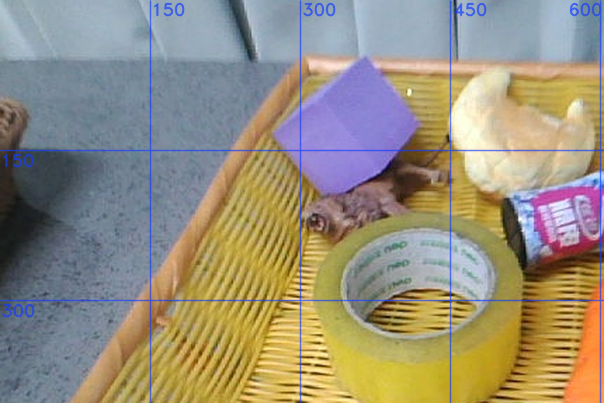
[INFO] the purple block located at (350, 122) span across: 8.3 centimeters
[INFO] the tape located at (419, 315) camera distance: 41.8 centimeters
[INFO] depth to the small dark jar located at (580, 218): 39.7 centimeters
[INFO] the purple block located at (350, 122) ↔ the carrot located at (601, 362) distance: 21.5 centimeters
